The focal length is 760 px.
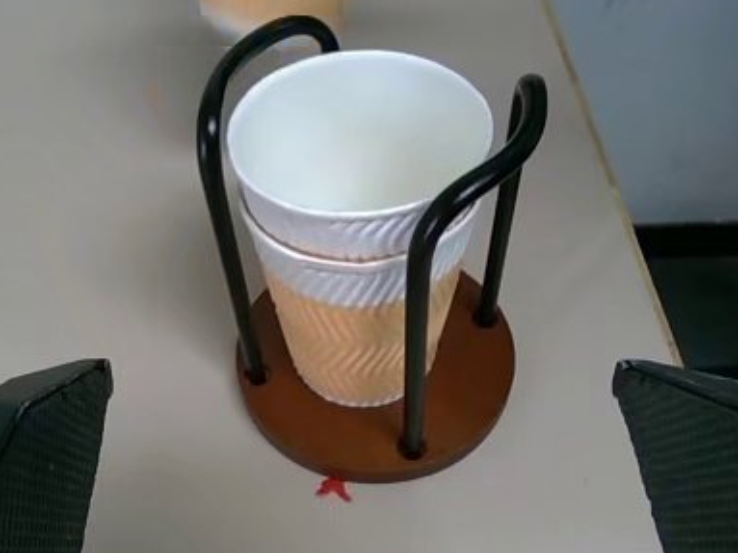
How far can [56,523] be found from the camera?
7.8cm

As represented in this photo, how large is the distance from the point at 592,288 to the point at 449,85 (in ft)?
0.42

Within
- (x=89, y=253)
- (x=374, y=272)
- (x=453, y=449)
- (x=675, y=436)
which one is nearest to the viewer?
(x=675, y=436)

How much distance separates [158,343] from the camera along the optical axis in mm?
296

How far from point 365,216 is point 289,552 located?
121mm

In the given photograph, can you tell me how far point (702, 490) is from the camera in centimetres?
8.7

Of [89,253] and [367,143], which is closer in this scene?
[367,143]

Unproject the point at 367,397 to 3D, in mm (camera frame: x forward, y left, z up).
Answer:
(267, 1, -43)

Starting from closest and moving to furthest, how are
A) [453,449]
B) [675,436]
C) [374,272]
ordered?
1. [675,436]
2. [374,272]
3. [453,449]

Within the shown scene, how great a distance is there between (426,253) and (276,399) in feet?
0.36

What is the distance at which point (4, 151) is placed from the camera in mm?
372

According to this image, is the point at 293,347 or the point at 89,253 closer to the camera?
the point at 293,347

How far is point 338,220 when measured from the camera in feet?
0.64

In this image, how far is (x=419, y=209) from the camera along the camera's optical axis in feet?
0.64

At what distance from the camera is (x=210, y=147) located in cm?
21.3

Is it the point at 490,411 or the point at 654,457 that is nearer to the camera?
the point at 654,457

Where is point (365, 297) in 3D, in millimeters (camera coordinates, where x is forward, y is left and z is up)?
(220, 2, -6)

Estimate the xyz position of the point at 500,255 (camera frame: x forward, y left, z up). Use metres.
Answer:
(0.269, -0.044, 0.007)

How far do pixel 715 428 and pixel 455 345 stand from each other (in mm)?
206

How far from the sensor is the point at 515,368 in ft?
0.93

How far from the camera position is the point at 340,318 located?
229mm

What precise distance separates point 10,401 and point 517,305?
0.843ft

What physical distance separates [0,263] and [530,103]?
24.2cm
